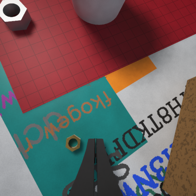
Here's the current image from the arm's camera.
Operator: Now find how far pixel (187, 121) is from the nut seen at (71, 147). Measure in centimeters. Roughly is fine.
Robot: 11 centimeters
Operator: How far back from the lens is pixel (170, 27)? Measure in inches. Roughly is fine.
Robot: 7 inches
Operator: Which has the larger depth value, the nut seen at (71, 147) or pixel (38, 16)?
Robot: pixel (38, 16)
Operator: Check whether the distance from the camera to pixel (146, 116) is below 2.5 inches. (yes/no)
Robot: no
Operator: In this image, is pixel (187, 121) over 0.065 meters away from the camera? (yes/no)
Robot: yes
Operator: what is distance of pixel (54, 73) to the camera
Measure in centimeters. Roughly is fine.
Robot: 14 centimeters
